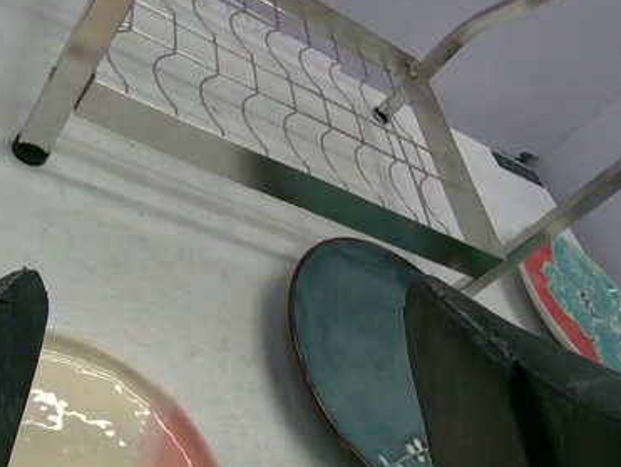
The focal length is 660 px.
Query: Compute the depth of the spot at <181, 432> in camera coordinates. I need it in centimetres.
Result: 34.1 centimetres
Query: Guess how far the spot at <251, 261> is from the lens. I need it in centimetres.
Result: 47.5 centimetres
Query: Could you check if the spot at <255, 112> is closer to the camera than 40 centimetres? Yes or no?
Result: no
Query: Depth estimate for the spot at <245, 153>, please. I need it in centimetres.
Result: 42.3 centimetres
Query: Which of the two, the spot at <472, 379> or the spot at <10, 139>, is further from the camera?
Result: the spot at <10, 139>
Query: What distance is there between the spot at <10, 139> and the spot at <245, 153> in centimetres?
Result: 14.9 centimetres
